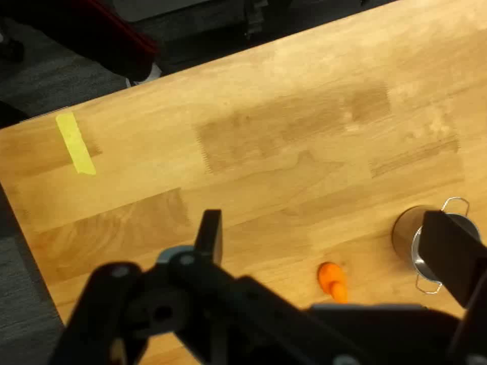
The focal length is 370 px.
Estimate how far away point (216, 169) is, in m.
0.52
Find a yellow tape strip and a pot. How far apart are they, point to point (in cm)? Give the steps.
Yellow tape strip: at (76, 144), depth ≈ 51.0 cm
Pot: at (405, 233), depth ≈ 50.9 cm
Difference in the image plane ≈ 46.7 cm
Depth difference = 51.0 - 50.9 = 0.1 cm
Straight-line distance = √(difference in the image plane² + depth difference²) = √(46.7² + 0.1²) = 46.7 cm
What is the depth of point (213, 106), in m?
0.51
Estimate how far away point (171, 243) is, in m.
0.54
